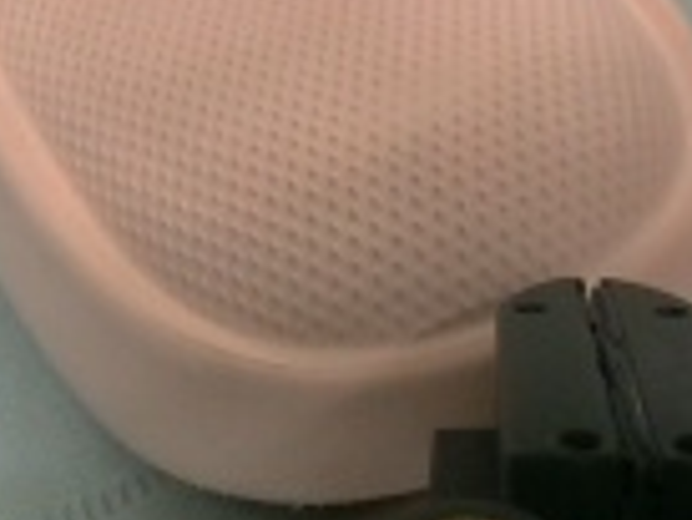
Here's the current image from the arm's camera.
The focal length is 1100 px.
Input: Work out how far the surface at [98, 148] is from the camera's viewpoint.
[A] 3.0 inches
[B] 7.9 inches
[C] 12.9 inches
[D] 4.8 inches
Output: D
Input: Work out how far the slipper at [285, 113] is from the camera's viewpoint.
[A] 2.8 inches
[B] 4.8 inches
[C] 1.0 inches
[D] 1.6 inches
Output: B
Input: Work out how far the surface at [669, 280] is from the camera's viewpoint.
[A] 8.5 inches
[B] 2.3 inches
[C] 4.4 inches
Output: C
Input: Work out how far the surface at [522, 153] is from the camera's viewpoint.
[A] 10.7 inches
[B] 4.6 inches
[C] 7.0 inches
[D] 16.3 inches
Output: B
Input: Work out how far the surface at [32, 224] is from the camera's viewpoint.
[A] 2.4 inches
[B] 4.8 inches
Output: B
